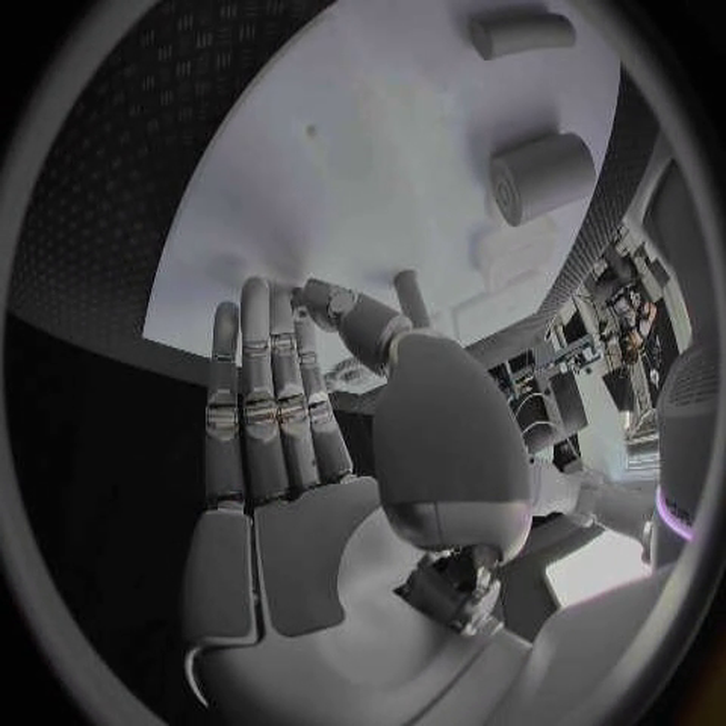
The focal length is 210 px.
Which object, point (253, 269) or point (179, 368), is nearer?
point (253, 269)

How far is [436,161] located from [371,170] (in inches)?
1.36

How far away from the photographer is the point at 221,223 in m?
0.078

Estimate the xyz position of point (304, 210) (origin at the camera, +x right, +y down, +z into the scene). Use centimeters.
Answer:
(-2.6, -6.0, 8.9)

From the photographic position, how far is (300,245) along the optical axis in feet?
0.347

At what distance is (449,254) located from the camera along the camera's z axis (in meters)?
0.139

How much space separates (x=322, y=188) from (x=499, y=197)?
0.097 metres

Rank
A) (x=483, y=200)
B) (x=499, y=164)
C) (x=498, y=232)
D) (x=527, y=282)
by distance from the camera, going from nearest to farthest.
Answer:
(x=499, y=164), (x=483, y=200), (x=498, y=232), (x=527, y=282)

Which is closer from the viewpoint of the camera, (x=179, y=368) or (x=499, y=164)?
(x=499, y=164)

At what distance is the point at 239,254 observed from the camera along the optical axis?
0.318 ft

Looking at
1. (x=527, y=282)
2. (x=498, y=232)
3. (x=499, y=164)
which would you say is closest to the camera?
(x=499, y=164)

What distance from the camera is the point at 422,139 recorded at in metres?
0.070

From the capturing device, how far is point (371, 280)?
5.79 inches

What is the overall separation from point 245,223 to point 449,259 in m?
0.142

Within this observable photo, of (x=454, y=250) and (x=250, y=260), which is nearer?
(x=250, y=260)

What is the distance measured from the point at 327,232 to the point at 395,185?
42mm

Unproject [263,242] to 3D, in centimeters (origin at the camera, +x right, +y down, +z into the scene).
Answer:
(-5.0, -5.1, 9.6)

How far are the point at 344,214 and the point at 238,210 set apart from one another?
0.054 metres

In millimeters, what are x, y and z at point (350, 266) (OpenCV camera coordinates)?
(-4, -50, 130)

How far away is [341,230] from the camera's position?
0.105 meters

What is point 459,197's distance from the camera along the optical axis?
98mm

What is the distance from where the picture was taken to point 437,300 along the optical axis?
0.191 meters

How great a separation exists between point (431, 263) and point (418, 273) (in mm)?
12
